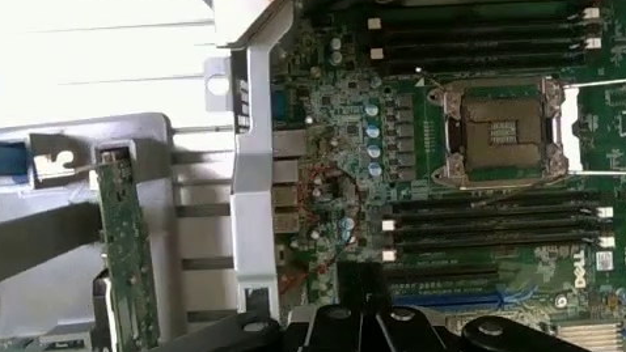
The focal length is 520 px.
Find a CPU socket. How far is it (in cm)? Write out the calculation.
Location: (500, 121)
Edges: (446, 135), (560, 129)
Apparent size = sqrt((560 - 446)^2 + (135 - 129)^2) = 114 px
True size ≈ 7.7 cm
Distance = focal length * true size / apparent size = 520 * 7.7 / 114 = 35.1 cm
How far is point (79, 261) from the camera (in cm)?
37.6
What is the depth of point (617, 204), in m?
0.357
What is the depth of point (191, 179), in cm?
38.3
